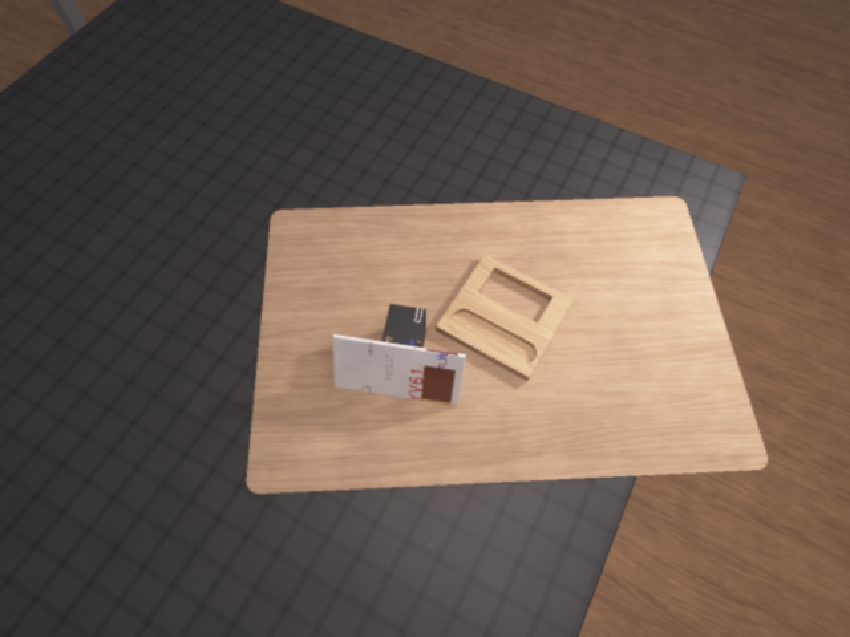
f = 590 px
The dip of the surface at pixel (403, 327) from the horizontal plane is 0°.
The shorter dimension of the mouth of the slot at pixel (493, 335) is 3cm.
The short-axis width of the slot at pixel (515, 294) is 4cm.
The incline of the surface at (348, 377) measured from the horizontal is 66°.
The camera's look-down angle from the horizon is 62°.
